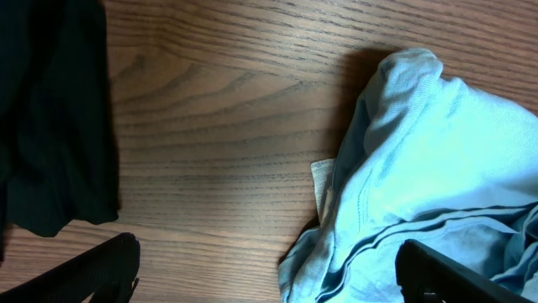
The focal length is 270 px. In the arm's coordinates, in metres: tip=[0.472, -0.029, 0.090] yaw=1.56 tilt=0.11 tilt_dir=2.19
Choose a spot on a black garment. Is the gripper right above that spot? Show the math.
Black garment: pixel (59, 159)
Going straight down, the gripper lands at: (256, 148)
Error right in the picture ≈ -0.110 m
Error up in the picture ≈ 0.006 m, ignoring height (the point only appears below the landing spot because of the viewpoint)
Picture right, in the arm's axes = (cos(yaw), sin(yaw)) = (cos(1.56), sin(1.56)) = (0.011, 1.000)
Picture up, in the arm's axes = (-sin(yaw), cos(yaw)) = (-1.000, 0.011)
Move = error right × picture right + error up × picture up = -0.110 × (0.011, 1.000) + 0.006 × (-1.000, 0.011) = (-0.007, -0.110) m
Target = tip + move = (0.472, -0.029) + (-0.007, -0.110) = (0.465, -0.139) m
Distance to move = √((-0.007)² + (-0.110)²) = 0.110 m
Lined up (within 0.02 m)? 0.110 ≥ 0.02, so no
